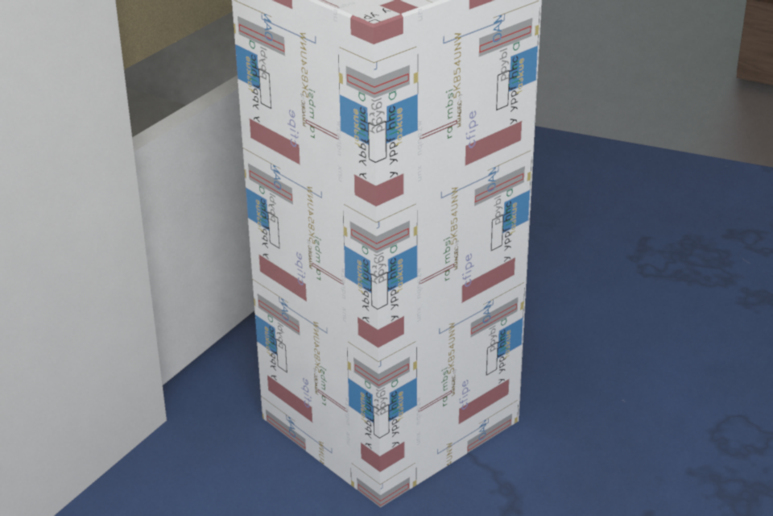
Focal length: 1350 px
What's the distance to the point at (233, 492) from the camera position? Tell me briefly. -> About 49.4 cm.
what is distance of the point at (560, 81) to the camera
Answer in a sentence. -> I'd estimate 249.3 cm.
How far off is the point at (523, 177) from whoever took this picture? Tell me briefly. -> Maybe 46.6 cm.
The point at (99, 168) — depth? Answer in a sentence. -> Its depth is about 45.4 cm.
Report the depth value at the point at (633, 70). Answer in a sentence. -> It's about 253.0 cm away.
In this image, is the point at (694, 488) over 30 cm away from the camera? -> Yes
